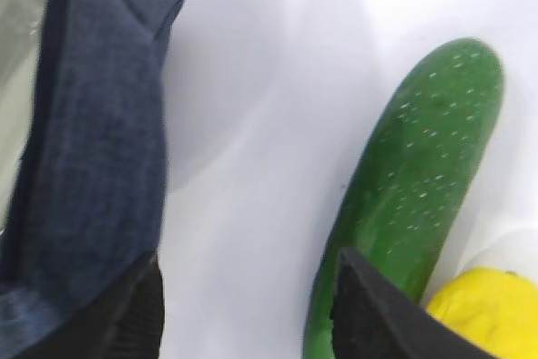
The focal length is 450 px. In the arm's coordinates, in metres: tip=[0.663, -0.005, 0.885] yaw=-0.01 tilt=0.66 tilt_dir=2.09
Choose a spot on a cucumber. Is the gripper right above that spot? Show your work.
Cucumber: pixel (420, 167)
Going straight down, the gripper lands at: (317, 264)
Gap right in the picture ≈ 0.048 m
Gap up in the picture ≈ 0.037 m
Picture right, in the arm's axes = (cos(yaw), sin(yaw)) = (cos(-0.01), sin(-0.01)) = (1.000, -0.010)
Picture up, in the arm's axes = (-sin(yaw), cos(yaw)) = (0.010, 1.000)
Move = gap right * picture right + gap up * picture up = 0.048 * (1.000, -0.010) + 0.037 * (0.010, 1.000) = (0.048, 0.037) m
Goal = tip + move = (0.663, -0.005) + (0.048, 0.037) = (0.711, 0.032) m
Length of the move = sqrt(0.048^2 + 0.037^2) = 0.061 m
Lined up (within 0.02 m)? 0.061 >= 0.02, so no
